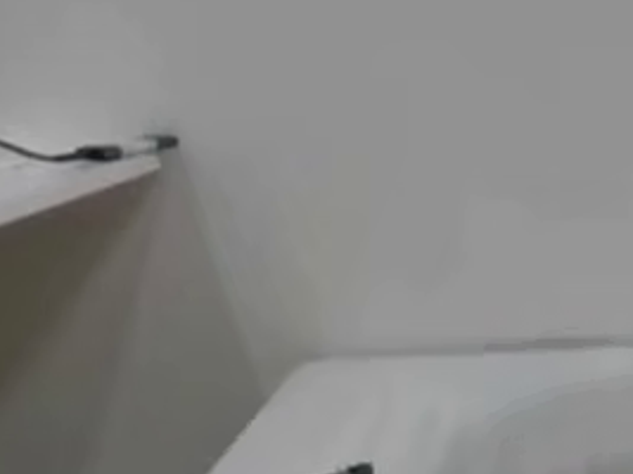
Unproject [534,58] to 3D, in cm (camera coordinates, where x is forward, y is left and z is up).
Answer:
(62.7, -17.8, 14.7)

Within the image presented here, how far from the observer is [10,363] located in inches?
33.98

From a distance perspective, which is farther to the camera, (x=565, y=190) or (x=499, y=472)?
(x=565, y=190)

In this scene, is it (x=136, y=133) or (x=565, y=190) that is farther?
(x=136, y=133)

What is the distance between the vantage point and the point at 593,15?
0.60 m

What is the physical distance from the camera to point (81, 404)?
0.85 metres

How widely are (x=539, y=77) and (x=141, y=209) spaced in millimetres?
385

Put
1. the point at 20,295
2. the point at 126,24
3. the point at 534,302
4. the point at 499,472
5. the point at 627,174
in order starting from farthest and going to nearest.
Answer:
the point at 20,295
the point at 126,24
the point at 534,302
the point at 627,174
the point at 499,472

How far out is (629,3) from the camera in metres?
0.59

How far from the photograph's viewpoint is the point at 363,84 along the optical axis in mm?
680

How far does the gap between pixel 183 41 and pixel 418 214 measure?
249 mm

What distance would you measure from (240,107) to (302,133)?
0.192 ft

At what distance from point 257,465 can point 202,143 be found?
30.0cm

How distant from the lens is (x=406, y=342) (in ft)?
2.39

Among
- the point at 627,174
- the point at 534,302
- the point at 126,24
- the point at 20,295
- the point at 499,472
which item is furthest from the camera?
the point at 20,295

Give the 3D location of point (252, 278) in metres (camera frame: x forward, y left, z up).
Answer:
(0.761, 0.056, -0.040)

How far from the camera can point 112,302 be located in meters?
0.81

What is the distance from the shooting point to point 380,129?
27.01 inches

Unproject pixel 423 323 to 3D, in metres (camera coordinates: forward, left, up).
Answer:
(0.719, -0.100, -0.080)

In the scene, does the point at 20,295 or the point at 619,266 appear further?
the point at 20,295

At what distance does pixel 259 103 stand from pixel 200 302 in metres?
0.20

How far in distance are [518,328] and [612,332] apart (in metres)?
0.09

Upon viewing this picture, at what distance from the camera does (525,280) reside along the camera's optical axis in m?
0.68
